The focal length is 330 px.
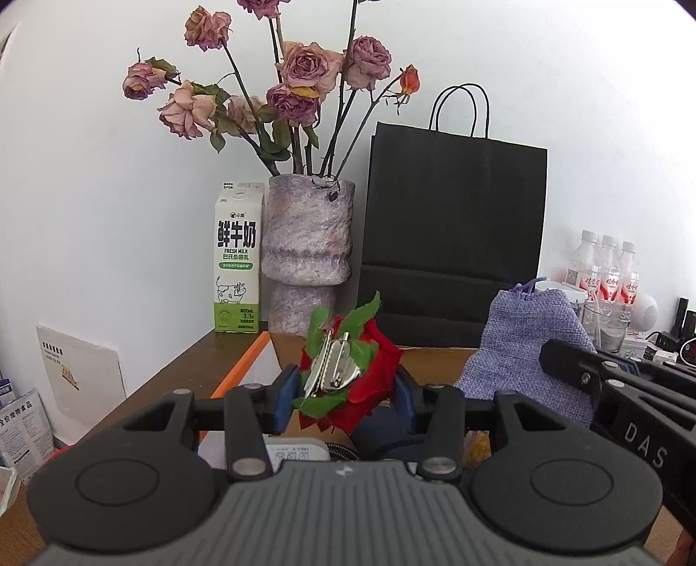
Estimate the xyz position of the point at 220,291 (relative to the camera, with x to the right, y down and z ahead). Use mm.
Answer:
(-190, -1, 469)

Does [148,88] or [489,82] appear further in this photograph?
[489,82]

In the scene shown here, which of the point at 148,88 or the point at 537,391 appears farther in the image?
the point at 148,88

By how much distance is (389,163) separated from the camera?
407mm

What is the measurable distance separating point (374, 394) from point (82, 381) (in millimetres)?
979

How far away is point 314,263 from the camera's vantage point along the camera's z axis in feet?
1.40

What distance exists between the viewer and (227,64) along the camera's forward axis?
0.48 meters

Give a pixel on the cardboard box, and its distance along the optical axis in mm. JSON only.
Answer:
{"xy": [261, 361], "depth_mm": 281}

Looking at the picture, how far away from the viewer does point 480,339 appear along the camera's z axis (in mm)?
433

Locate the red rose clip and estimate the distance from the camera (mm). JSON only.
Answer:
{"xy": [348, 383], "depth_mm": 132}

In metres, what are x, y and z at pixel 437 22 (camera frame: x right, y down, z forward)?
(0.169, -0.493, 0.426)

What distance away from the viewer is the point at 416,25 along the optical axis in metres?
0.43

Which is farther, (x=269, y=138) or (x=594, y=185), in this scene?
(x=594, y=185)

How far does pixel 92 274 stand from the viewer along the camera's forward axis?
60.8 centimetres

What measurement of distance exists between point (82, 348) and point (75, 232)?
1.024 feet

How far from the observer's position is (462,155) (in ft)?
1.31

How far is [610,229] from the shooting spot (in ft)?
1.56

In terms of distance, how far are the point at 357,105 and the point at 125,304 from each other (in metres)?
0.63

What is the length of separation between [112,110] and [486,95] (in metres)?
0.78
